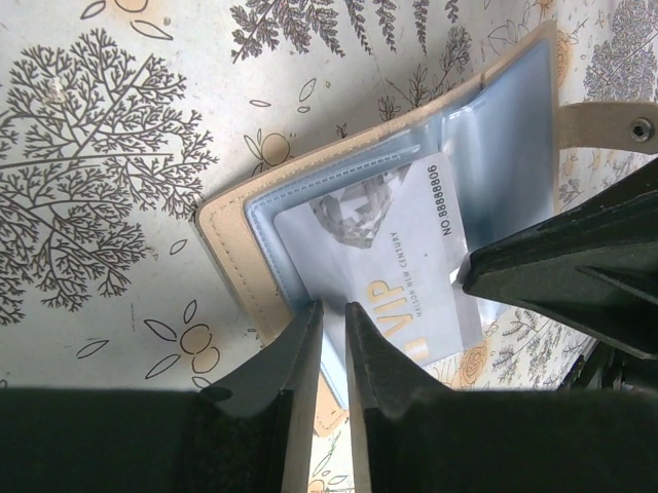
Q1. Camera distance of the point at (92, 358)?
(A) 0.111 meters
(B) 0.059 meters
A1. (A)

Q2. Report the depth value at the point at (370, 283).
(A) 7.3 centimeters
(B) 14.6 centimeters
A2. (B)

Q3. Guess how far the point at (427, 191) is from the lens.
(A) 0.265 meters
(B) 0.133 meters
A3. (B)

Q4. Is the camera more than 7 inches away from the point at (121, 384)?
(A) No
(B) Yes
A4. (A)

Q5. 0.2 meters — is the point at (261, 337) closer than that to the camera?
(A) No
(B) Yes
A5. (B)

